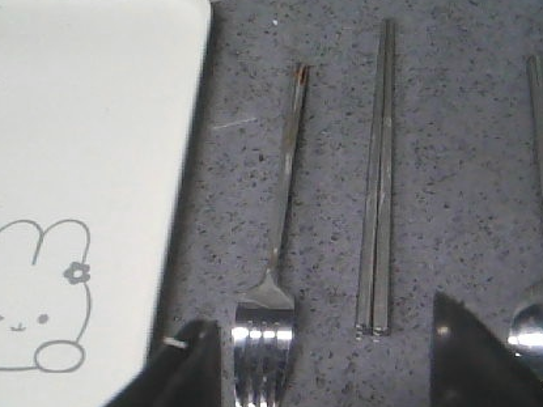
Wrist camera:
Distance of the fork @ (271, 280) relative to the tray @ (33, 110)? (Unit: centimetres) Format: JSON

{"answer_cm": 16.2}

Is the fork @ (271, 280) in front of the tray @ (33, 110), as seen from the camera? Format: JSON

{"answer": true}

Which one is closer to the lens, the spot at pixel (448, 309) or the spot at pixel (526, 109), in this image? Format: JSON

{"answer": "spot at pixel (448, 309)"}

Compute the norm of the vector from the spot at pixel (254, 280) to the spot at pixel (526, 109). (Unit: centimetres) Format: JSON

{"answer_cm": 16.7}

